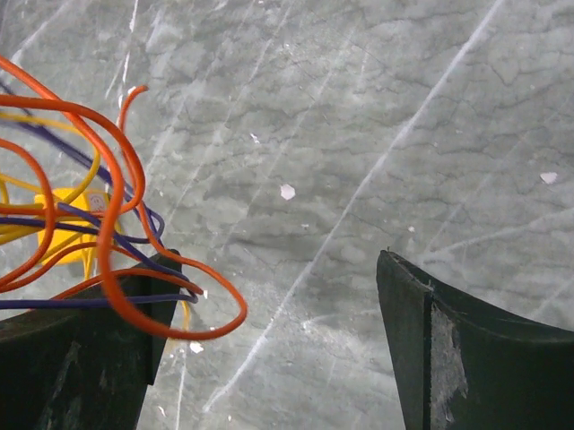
Camera-to-spot at [573, 277] range? Reply in plain English.
It's about 12.4 cm away.
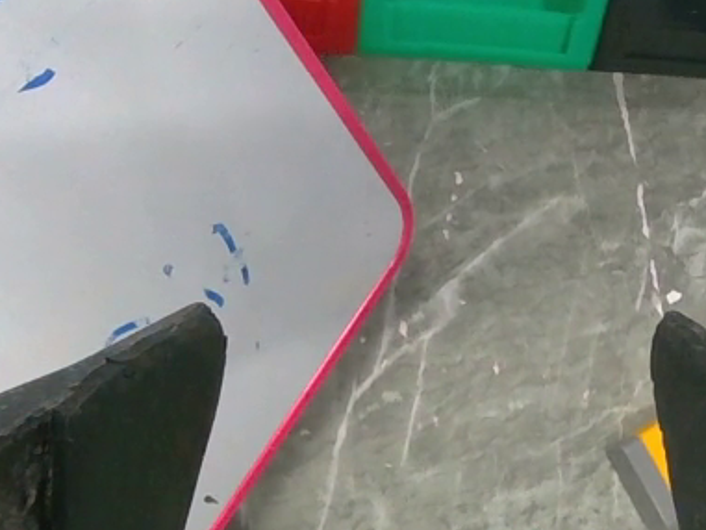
Camera-to-spot at [547, 286] range? Reply in plain English.
It's about 39.7 cm away.
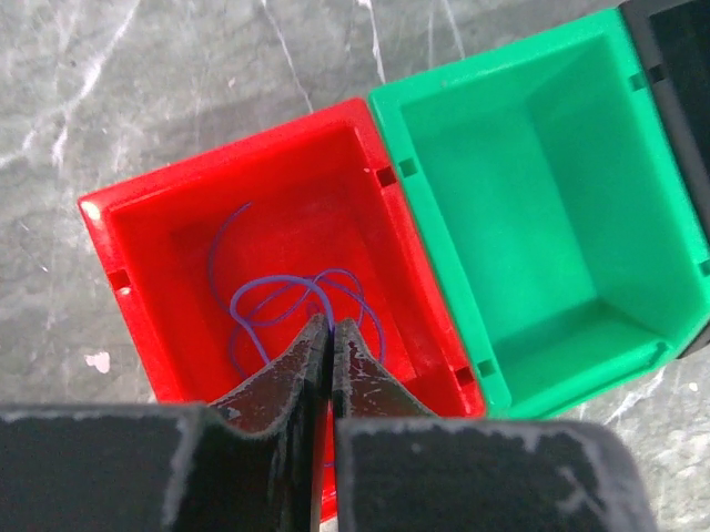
Camera-to-spot at [119, 273] range? Reply in plain English.
It's about 18.2 cm away.
